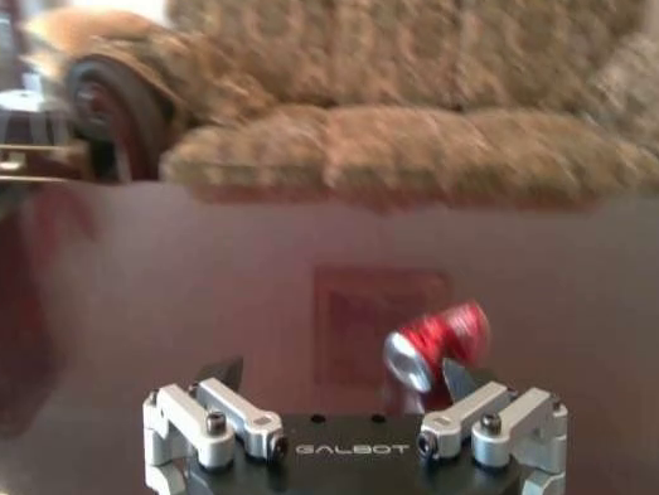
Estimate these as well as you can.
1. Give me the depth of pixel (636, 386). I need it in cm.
I'd say 48.1 cm.
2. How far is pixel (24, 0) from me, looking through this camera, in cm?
Pixel (24, 0) sits about 192.4 cm away.
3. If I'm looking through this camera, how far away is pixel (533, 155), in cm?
It's 131.3 cm away.
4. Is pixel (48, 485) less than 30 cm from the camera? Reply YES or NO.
NO
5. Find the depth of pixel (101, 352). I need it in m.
0.500 m.
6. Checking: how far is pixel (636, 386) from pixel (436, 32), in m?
Around 1.485 m, point to point.
